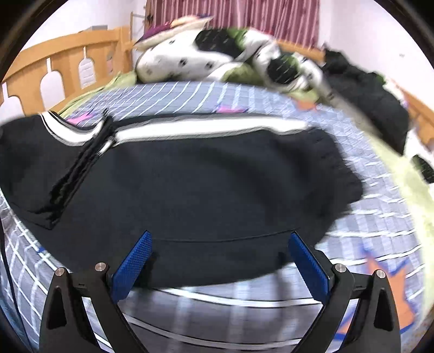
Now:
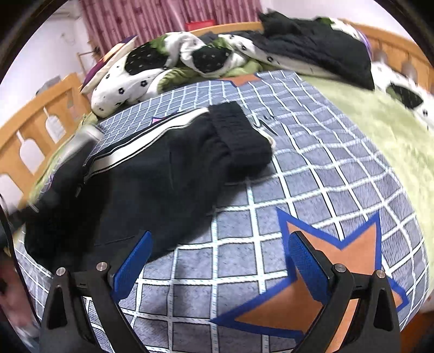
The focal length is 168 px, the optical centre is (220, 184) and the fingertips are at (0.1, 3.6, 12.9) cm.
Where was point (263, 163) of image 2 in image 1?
[352, 200]
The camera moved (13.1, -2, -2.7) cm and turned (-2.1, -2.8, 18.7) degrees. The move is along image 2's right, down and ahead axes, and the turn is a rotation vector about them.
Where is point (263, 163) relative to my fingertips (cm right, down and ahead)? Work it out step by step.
Same point in image 1: (352, 200)
Lens distortion: too large to triangulate
Depth by eye ≈ 19.1 cm
Right of the camera ≈ 5.0 cm
Down from the camera ≈ -2.5 cm
Offset = (right, down, depth) - fingertips = (5.0, -2.5, 19.1) - (0.1, 3.6, 12.9) = (4.9, -6.1, 6.2) cm
Between the fingers? no
